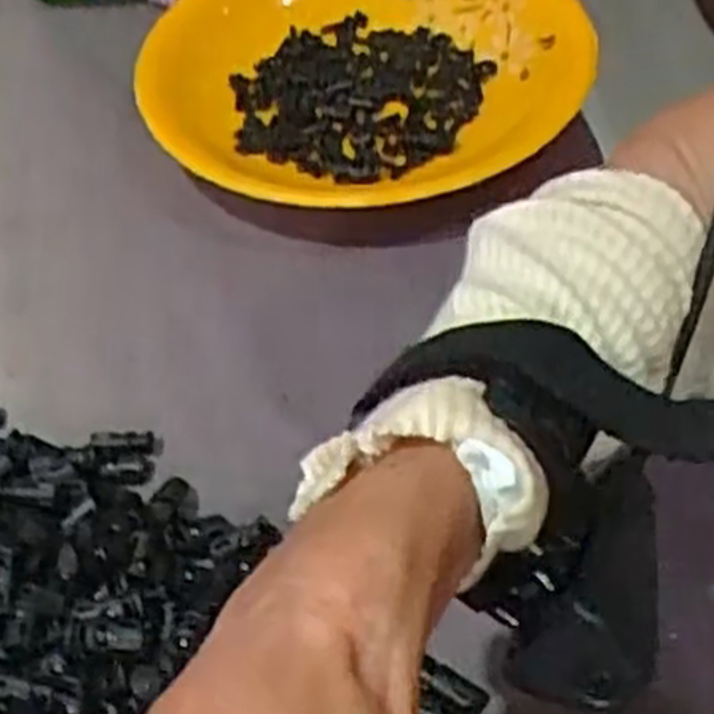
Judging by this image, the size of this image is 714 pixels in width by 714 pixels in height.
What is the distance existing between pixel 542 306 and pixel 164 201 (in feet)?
1.14

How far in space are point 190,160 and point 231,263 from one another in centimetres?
5.6

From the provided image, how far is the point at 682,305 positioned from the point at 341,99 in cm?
35.5

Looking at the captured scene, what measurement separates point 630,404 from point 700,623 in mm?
185

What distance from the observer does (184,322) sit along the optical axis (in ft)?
1.75

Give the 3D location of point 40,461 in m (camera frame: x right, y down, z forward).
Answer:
(-0.134, 0.044, 0.455)

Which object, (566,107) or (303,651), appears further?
(566,107)

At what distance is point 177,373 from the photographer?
20.02 inches

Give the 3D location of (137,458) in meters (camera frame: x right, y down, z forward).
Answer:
(-0.096, 0.045, 0.472)

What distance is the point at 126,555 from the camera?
1.377 ft

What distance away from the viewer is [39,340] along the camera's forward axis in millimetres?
522

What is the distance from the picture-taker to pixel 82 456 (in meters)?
0.47

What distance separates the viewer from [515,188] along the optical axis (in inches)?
21.69

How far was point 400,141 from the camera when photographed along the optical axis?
59.7cm

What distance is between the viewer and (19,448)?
18.22 inches

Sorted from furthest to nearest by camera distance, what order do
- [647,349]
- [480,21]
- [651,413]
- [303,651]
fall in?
[480,21] → [647,349] → [651,413] → [303,651]

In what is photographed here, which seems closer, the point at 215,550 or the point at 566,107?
the point at 215,550

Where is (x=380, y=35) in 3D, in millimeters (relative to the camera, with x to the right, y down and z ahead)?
(14, -195, 667)

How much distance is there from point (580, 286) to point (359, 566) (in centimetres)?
12.0

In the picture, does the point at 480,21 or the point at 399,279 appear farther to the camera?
the point at 480,21

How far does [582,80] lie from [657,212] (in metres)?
0.31

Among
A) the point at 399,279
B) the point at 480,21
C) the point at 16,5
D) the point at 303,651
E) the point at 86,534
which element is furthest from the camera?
the point at 16,5

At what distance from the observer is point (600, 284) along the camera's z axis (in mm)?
289
